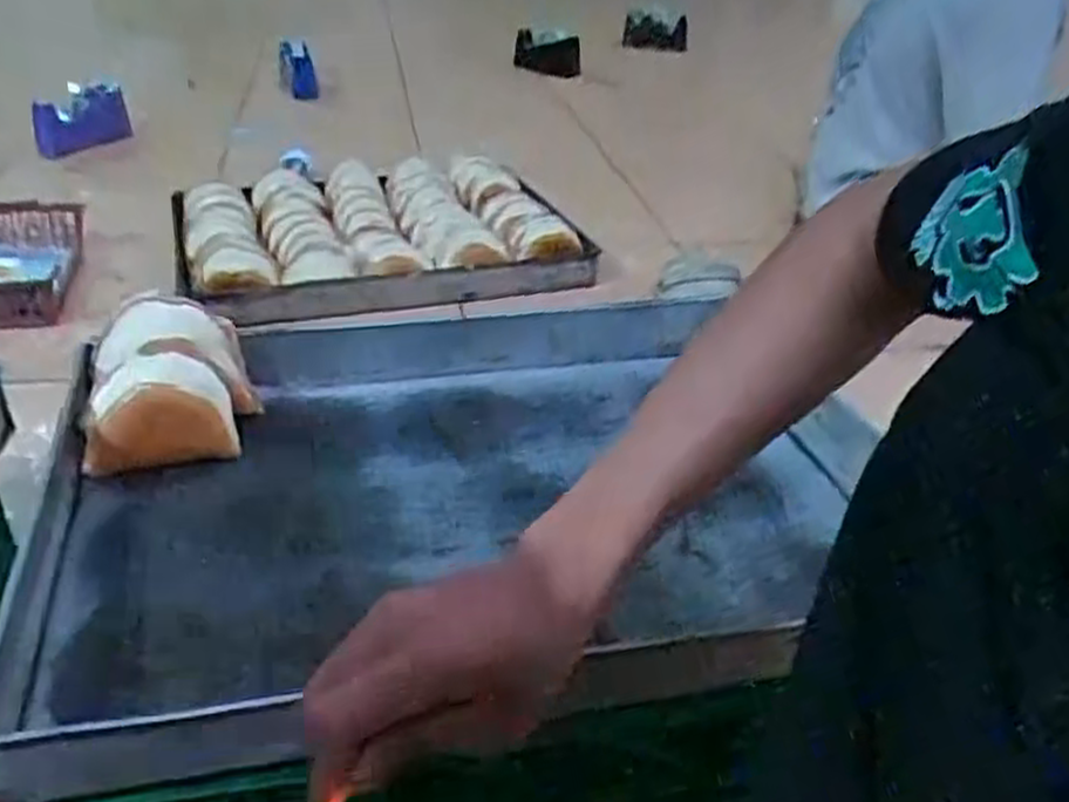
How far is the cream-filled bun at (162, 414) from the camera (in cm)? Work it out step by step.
Opposite edges: (82, 420), (235, 419)
Real size ≈ 12.3 cm
Size in the image = √((235 - 82)² + (420 - 419)²) = 153 px
Focal length ≈ 920 px
Distance = focal length · real size / size in the image = 920 · 12.3 / 153 = 74.0 cm
